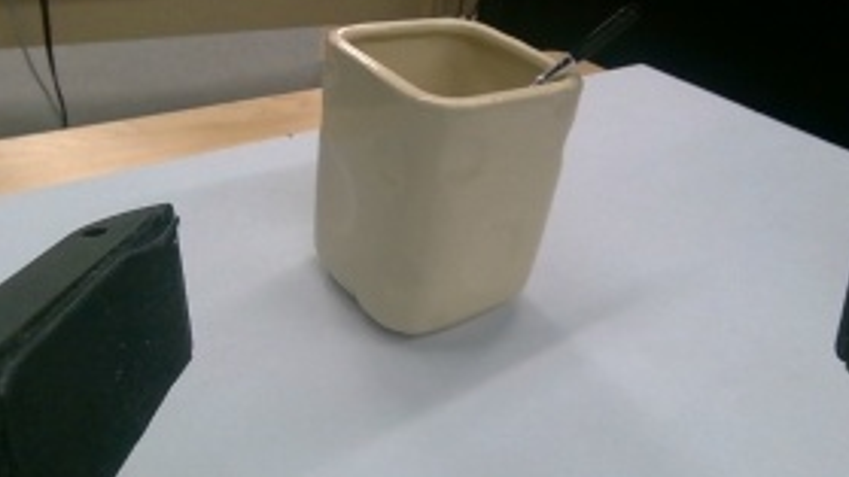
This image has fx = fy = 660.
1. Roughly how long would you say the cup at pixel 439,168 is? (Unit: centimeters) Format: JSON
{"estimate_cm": 13.7}
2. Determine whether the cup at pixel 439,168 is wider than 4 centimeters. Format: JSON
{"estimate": true}
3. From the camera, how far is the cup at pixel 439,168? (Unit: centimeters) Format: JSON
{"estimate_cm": 22.5}
